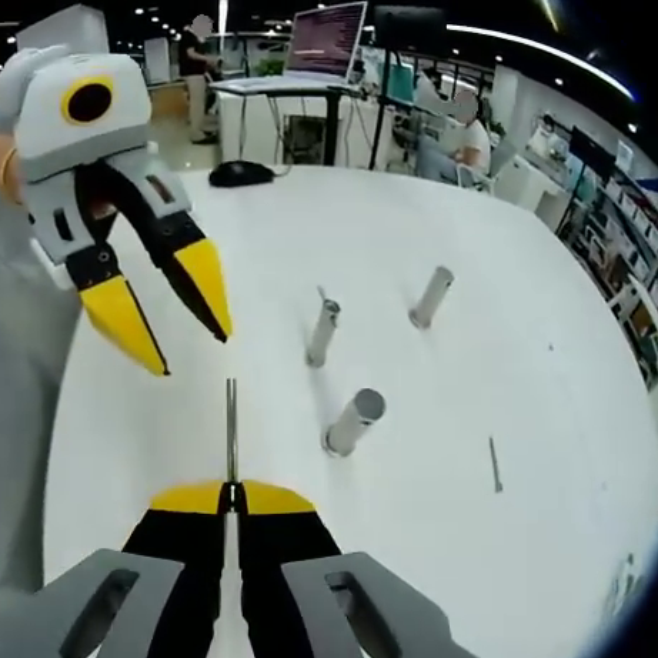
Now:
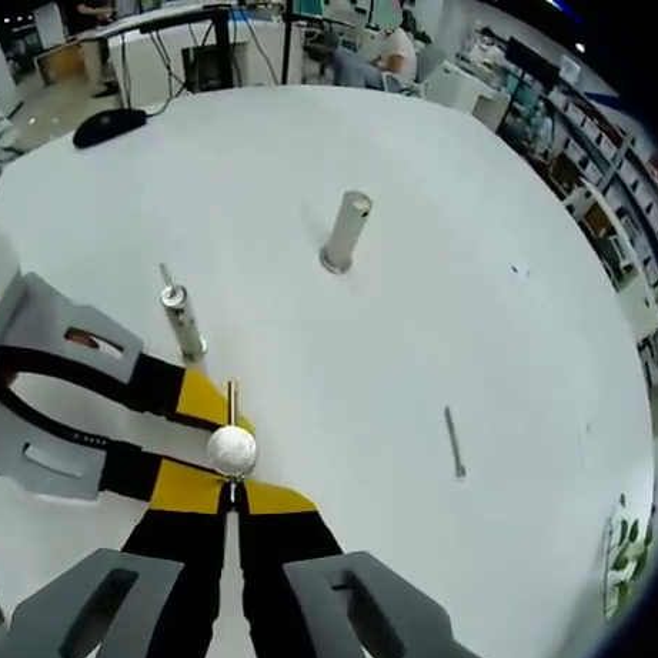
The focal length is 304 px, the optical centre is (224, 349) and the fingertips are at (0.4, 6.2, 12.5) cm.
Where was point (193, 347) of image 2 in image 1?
[321, 354]
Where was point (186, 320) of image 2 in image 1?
[334, 325]
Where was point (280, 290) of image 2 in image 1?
[380, 332]
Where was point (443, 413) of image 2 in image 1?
[487, 441]
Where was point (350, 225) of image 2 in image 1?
[437, 291]
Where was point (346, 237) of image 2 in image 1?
[432, 301]
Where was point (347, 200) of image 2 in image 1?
[437, 272]
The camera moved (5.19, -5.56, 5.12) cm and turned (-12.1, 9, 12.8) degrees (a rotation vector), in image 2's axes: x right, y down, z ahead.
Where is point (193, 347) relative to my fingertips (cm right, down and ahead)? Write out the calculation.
In image 1: (321, 354)
Lens distortion: small
With the camera's turn undone = (321, 354) rotated by (12.1, -9, -12.8) degrees = (264, 274)
Parallax in y = 274 - 347 = -73 px
Pixels from centre = 274 - 349 = -75 px
Depth = (focal length * move down - pixels from centre * move ahead) / parallax = (304 * (-5.56) - (-75) * 5.12) / (-73) = (-1690.24 - (-384)) / (-73) = -1306.24 / (-73) = 17.9 cm
Right of the camera = (x - centre x) * depth / focal length = (193 - 224) * 17.9 / 304 = -1.8 cm
Down from the camera = (y - centre y) * depth / focal length = (347 - 349) * 17.9 / 304 = -0.1 cm
From the fingertips = (right, down, depth) - fingertips = (-1.8, -0.1, 17.9) - (0.4, 6.2, 12.5) = (-2.2, -6.3, 5.4) cm
Is that point where the fingertips would close? no
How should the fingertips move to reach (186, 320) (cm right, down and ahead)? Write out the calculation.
In image 1: (334, 325)
Lens distortion: too large to triangulate
Depth by eye ≈ 14.8 cm
Right of the camera = (x - centre x) * depth / focal length = (186 - 224) * 14.8 / 304 = -1.8 cm
Down from the camera = (y - centre y) * depth / focal length = (320 - 349) * 14.8 / 304 = -1.4 cm
From the fingertips = (right, down, depth) - fingertips = (-1.8, -1.4, 14.8) - (0.4, 6.2, 12.5) = (-2.2, -7.6, 2.3) cm
Is that point where the fingertips would close? no
